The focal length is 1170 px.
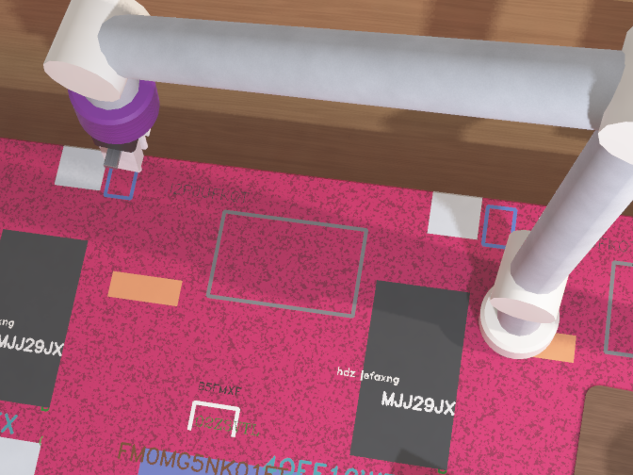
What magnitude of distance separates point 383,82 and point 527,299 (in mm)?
341

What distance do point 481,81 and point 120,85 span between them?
0.282 meters

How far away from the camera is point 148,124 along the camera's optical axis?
0.931 meters

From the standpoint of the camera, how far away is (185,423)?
1.161 meters

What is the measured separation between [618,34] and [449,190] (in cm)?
47.4

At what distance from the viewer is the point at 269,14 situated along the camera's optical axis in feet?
3.655

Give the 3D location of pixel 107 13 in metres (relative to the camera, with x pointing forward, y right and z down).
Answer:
(0.813, -0.145, -0.155)

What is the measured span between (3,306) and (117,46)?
0.498m

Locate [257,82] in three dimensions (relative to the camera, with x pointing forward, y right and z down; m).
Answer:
(0.749, -0.038, -0.099)

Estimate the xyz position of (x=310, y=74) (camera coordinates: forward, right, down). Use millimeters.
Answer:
(722, -4, -100)

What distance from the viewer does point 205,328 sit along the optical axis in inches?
46.81

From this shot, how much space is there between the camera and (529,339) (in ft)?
3.682

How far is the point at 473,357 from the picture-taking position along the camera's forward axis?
1157 millimetres

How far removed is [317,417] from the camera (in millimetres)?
1152

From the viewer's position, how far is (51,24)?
3.987ft

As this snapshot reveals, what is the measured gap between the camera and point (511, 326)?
110.0cm
